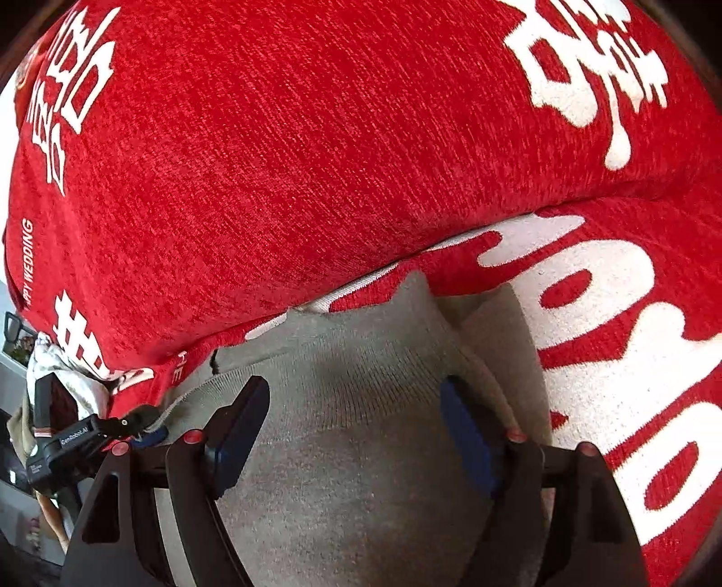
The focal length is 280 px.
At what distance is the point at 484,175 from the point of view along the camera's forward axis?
135 mm

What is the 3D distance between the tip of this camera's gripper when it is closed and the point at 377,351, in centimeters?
3.9

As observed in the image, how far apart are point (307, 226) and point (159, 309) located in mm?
181

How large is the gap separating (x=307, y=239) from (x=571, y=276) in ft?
0.574

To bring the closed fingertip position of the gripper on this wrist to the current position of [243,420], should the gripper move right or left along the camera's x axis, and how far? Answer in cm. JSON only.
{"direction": "left", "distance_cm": 3.9}

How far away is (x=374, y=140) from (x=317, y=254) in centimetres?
8.5

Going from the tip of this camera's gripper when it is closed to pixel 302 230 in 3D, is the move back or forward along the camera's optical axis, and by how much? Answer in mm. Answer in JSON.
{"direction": "forward", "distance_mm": 35}

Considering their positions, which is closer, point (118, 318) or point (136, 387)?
point (118, 318)

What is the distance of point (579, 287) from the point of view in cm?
13.2

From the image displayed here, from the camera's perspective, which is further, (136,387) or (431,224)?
(136,387)

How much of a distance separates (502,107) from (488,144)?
0.024 m

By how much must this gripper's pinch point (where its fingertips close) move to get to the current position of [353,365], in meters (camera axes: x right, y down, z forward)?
(-0.002, -0.001, 0.039)

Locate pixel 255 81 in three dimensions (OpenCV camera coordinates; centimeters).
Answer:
(-5.3, -12.2, 10.5)

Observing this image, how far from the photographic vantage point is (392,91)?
0.104 m

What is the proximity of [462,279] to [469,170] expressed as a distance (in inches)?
3.10

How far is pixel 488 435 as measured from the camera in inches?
2.77

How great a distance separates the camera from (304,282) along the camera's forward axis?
206 millimetres

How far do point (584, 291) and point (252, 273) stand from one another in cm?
22.5

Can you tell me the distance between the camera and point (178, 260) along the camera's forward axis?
7.26 inches

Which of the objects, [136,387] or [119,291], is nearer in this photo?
[119,291]

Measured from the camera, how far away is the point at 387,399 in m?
0.143

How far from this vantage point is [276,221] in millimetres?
159

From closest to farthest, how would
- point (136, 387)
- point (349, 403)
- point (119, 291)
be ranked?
point (349, 403) → point (119, 291) → point (136, 387)

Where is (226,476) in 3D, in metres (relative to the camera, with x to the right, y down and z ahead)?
(-0.039, 0.050, 0.066)

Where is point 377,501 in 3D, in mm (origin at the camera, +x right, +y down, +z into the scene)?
(11, 89, 106)

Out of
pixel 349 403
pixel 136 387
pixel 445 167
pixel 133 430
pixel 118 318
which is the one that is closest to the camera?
pixel 445 167

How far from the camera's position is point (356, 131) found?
120 mm
